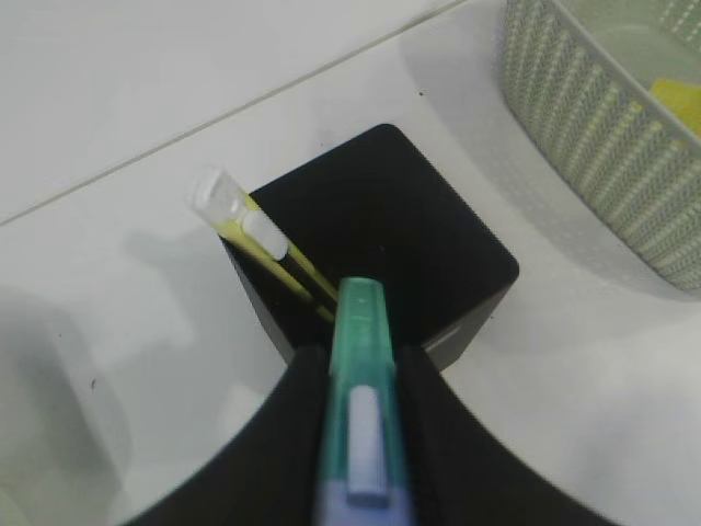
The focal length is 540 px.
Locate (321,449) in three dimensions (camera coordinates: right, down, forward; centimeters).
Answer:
(-0.4, 3.1, 8.2)

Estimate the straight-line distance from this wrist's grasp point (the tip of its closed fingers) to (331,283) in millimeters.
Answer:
56

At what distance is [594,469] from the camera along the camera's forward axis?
243mm

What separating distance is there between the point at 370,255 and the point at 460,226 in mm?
32

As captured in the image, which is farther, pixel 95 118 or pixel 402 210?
pixel 95 118

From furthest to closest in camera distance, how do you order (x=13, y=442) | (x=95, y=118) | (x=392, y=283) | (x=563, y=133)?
1. (x=95, y=118)
2. (x=563, y=133)
3. (x=13, y=442)
4. (x=392, y=283)

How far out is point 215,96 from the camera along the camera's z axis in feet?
1.093

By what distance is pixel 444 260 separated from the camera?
0.571 ft

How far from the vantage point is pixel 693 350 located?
0.878 ft

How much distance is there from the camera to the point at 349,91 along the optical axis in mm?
336

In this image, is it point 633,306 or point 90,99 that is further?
point 90,99

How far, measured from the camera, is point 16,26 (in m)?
0.358

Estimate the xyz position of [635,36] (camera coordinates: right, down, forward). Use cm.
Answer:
(18.7, -13.7, 35.6)

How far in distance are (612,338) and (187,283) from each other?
0.215m

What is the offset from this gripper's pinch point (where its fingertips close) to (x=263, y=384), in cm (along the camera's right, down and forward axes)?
(-4.3, 3.3, 13.2)

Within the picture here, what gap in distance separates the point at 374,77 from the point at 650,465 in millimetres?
257

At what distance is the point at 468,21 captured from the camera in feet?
1.198

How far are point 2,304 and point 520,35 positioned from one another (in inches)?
11.52

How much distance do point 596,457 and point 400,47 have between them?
26.1 cm

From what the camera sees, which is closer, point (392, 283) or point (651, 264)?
point (392, 283)

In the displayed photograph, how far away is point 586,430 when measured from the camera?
0.251m

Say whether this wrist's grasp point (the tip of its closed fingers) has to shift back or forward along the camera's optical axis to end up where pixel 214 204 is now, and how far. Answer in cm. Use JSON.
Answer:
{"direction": "forward", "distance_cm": 3.8}

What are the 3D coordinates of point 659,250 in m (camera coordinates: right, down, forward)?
(0.150, 0.002, 0.263)

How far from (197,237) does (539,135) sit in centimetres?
19.6

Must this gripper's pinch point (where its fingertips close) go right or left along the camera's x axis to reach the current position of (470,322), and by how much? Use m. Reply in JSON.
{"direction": "right", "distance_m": 0.038}

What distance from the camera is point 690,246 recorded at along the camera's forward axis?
0.242 m

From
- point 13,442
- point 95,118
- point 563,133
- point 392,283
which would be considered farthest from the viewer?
point 95,118
